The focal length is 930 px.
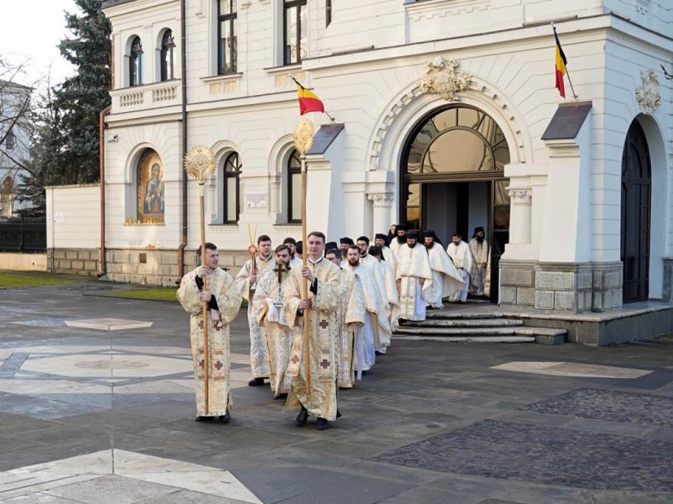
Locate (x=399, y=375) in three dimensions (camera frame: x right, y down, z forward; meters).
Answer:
(0.86, 1.67, 12.54)

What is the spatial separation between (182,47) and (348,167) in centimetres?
887

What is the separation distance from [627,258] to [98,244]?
699 inches

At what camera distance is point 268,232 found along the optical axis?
24.7m

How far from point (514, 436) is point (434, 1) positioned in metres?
11.9

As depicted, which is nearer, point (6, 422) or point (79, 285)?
point (6, 422)

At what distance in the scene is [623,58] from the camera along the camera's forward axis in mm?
17028

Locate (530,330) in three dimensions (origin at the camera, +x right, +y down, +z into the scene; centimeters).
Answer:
(340, 137, 1621)

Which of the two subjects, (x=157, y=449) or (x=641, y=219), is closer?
(x=157, y=449)

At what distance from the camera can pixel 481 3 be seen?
59.4 ft

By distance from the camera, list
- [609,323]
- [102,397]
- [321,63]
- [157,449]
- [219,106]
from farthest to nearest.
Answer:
[219,106] > [321,63] > [609,323] > [102,397] > [157,449]

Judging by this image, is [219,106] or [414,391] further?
[219,106]

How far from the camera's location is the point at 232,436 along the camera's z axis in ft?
28.6

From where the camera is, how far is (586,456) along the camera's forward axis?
806 cm

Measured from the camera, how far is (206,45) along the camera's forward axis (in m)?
26.1

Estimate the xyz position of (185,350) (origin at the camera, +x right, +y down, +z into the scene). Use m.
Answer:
(-2.37, 1.56, 14.72)

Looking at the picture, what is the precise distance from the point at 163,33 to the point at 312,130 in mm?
19263

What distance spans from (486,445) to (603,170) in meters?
9.37

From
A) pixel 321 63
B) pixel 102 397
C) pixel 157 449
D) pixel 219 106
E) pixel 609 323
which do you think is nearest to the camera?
pixel 157 449

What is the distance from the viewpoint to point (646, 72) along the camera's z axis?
17770 millimetres

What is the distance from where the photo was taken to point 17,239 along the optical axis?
114 ft

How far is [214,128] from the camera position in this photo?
26014mm

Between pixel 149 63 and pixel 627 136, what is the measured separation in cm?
1524
